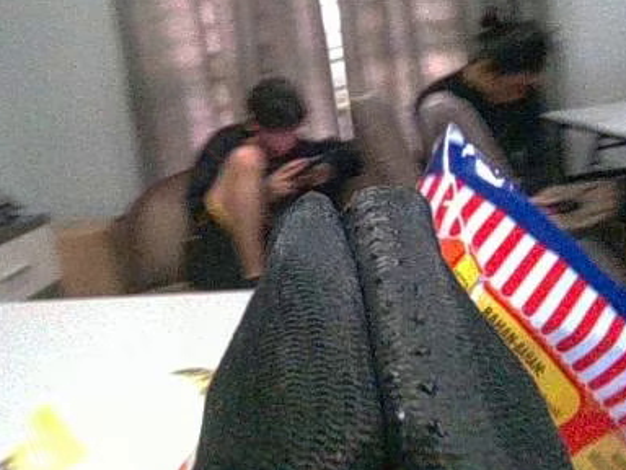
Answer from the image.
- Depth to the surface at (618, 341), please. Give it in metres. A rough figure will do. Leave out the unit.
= 0.11
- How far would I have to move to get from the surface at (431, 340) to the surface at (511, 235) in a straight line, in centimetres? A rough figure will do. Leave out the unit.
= 5
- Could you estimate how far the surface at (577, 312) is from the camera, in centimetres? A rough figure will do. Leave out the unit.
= 11
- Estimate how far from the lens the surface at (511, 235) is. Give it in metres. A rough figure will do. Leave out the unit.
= 0.11
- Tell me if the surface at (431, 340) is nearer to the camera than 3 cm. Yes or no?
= No
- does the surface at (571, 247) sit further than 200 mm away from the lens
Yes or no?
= No
